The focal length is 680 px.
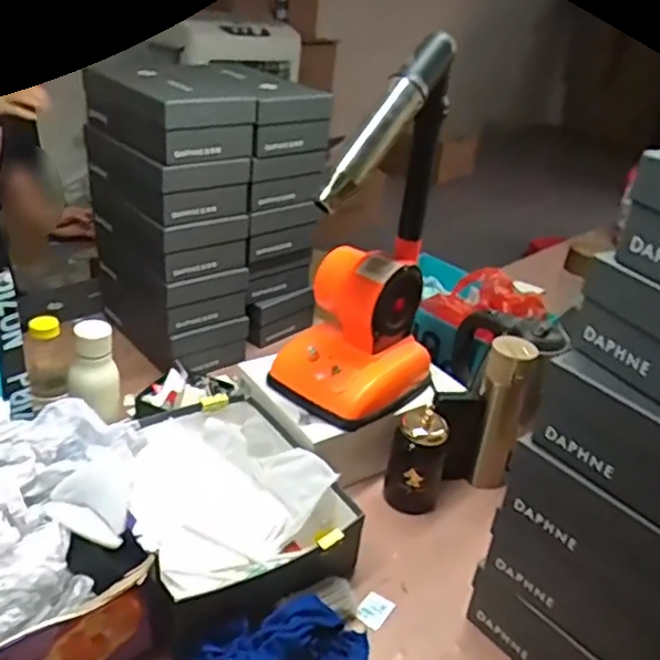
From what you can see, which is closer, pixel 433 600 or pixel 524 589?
pixel 524 589

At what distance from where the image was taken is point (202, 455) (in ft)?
3.105

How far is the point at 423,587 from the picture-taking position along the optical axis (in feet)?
2.849

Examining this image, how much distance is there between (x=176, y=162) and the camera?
1.027 meters

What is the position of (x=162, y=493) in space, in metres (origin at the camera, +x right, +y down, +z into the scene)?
(-0.225, 0.219, 0.910)

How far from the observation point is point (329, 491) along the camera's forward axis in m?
0.900

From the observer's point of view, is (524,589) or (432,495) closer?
(524,589)

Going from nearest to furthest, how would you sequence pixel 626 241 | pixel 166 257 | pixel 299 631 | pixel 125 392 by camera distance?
pixel 626 241 < pixel 299 631 < pixel 166 257 < pixel 125 392

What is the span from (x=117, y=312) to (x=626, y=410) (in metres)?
0.980

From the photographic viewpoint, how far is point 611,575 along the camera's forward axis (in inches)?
25.12

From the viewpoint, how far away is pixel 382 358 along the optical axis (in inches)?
38.59

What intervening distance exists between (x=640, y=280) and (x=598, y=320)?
0.054 meters

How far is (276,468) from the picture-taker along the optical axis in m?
0.892

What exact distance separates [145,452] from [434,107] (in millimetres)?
608

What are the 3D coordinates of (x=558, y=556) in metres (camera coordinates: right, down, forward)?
(0.230, 0.228, 0.685)

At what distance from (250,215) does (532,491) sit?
68.2cm

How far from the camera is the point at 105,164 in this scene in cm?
117.1

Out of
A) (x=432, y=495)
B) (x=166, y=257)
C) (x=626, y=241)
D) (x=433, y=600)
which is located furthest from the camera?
(x=166, y=257)

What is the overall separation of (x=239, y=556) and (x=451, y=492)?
348 millimetres

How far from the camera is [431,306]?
3.900 feet

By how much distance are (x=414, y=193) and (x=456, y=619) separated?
0.556 m

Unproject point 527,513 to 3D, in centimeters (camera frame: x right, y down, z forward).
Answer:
(20.3, 18.8, 69.8)
